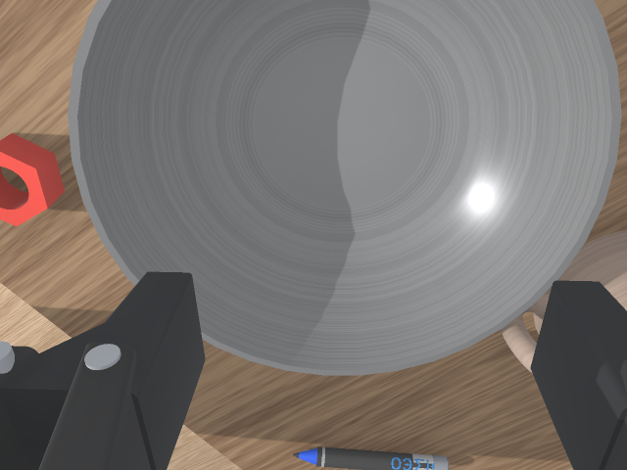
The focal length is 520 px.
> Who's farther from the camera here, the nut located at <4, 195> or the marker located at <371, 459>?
the marker
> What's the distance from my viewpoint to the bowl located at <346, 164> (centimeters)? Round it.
23 centimeters
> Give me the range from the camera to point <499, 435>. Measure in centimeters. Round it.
32 centimeters
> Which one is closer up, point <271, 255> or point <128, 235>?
point <128, 235>
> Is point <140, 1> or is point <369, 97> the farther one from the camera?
point <369, 97>
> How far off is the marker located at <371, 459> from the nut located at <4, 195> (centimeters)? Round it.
25 centimeters
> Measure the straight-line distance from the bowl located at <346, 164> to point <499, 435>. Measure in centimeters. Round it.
21 centimeters
